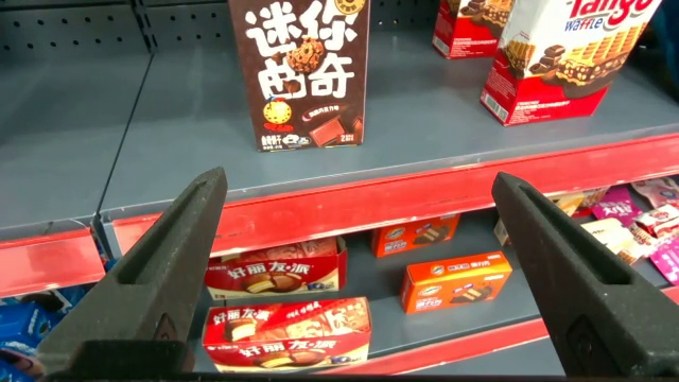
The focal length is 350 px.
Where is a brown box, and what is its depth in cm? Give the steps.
Pixel: (300, 37)
Edges: (244, 75), (365, 75)
Span in the image = 365 - 244 = 121 px
Actual span ≈ 8.7 cm
Distance from the camera = focal length × actual span / span in the image = 350 × 8.7 / 121 = 25.2 cm
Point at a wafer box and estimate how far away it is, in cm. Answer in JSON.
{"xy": [569, 37], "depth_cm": 26.8}
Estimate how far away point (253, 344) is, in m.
0.481
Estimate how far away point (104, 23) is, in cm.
41.3
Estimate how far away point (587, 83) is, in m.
0.300
